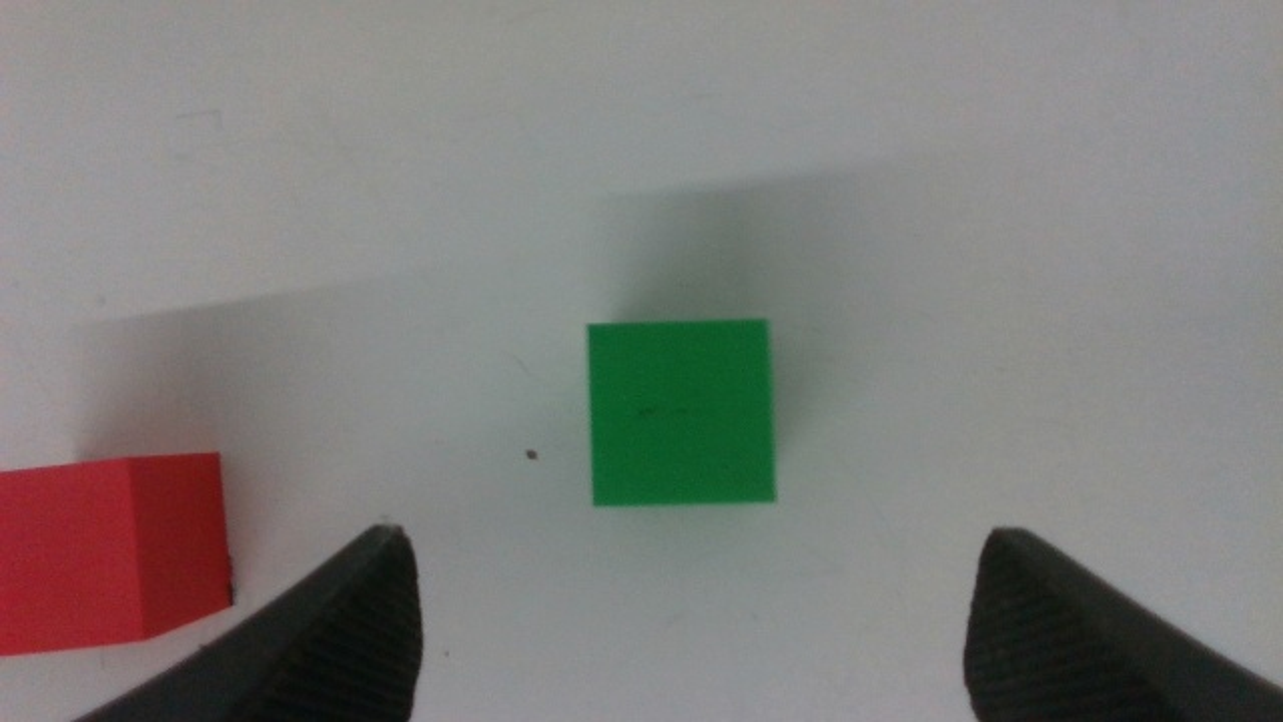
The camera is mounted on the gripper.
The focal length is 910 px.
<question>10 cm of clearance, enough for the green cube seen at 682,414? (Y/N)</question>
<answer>Y</answer>
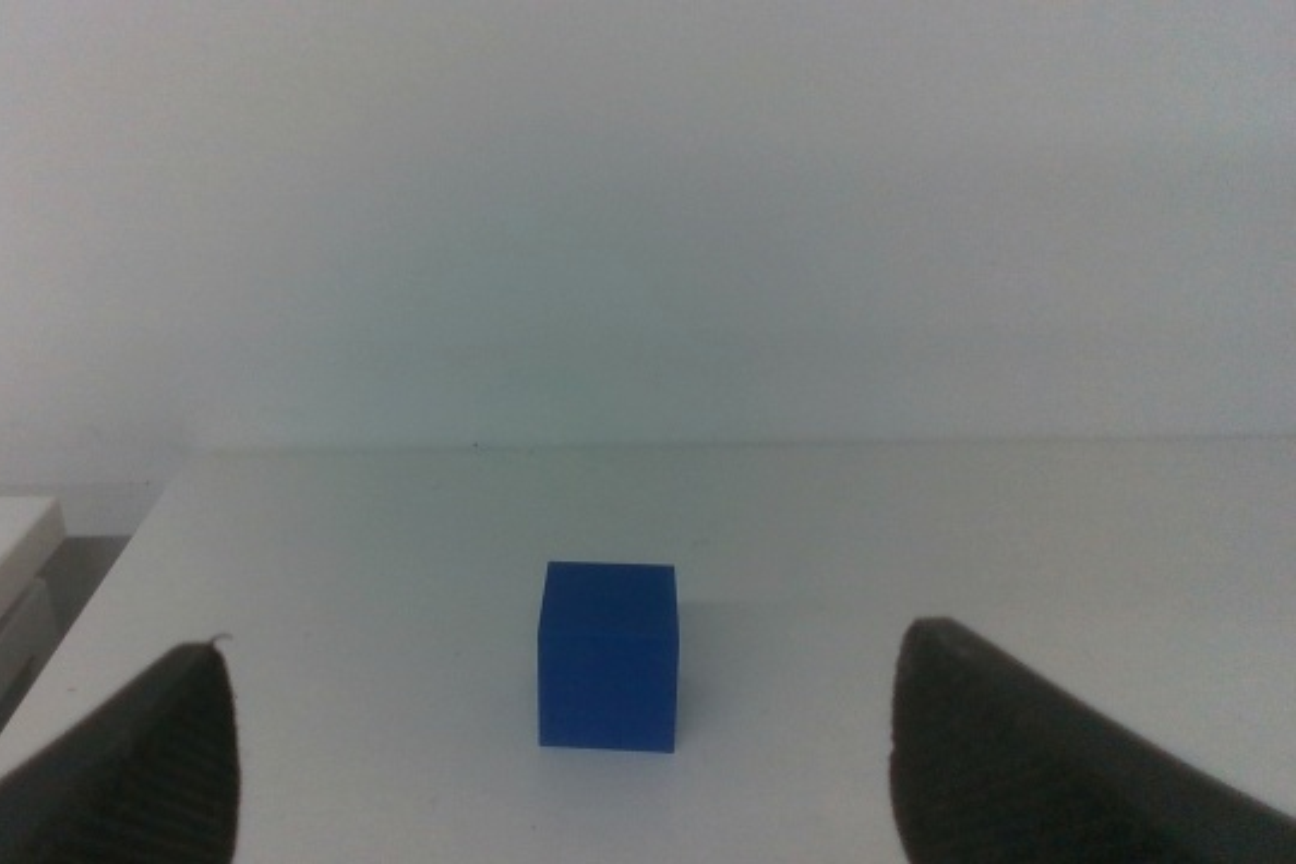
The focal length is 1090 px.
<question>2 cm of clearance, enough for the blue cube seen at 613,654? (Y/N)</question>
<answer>N</answer>
